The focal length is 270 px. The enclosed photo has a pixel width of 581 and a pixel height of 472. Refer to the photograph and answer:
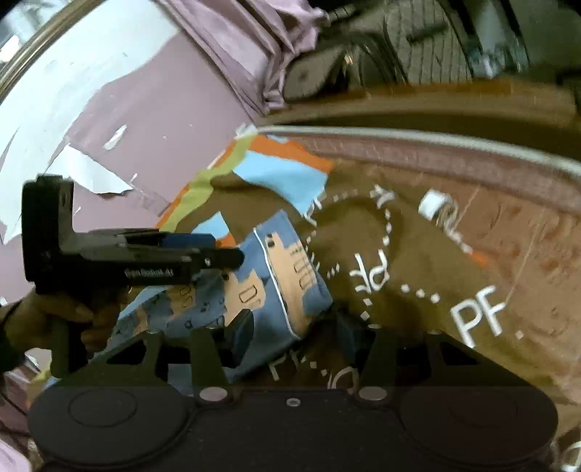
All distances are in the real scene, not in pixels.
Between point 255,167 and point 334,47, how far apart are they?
0.27m

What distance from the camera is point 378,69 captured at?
31.8 centimetres

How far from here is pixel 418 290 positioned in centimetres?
13.0

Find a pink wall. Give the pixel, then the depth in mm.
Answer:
(145, 127), 480 mm

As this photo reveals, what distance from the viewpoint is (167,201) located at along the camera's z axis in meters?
0.56

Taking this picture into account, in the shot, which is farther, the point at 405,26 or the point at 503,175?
the point at 405,26

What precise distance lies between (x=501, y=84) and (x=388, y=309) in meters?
0.25

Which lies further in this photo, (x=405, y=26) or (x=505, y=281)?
(x=405, y=26)

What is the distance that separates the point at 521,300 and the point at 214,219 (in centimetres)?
32.6

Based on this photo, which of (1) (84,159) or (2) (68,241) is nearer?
(2) (68,241)

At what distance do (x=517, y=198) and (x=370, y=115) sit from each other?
0.20 metres

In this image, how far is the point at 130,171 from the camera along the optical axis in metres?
0.49

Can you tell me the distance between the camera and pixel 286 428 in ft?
0.14

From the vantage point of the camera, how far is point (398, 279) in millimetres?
137

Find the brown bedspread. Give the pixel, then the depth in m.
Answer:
(418, 254), 0.138 m

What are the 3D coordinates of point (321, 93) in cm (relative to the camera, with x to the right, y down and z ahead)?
(4.3, -24.7, 38.0)

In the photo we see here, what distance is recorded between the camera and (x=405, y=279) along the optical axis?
135mm

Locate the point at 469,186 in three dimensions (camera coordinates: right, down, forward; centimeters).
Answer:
(14.2, -5.1, 18.4)

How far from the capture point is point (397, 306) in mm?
133
